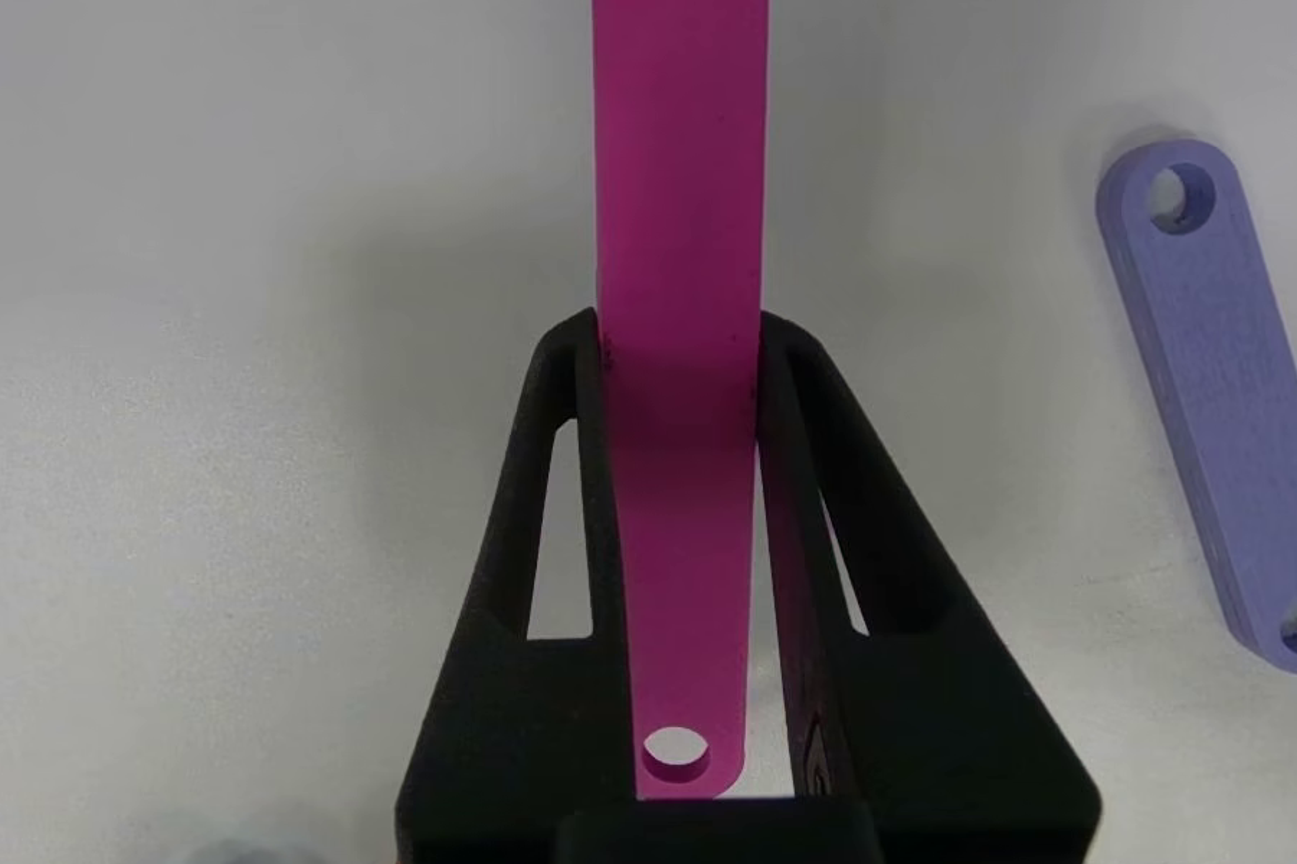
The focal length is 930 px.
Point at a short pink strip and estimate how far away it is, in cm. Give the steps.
Pixel: (678, 301)
Edge pixels: (599, 334), (759, 334)
Size in pixels = 759 - 599 = 160 px
True size ≈ 2.0 cm
Distance = focal length * true size / size in pixels = 930 * 2.0 / 160 = 11.6 cm
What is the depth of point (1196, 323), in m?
0.136
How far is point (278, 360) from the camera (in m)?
0.147
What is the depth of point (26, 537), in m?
0.152
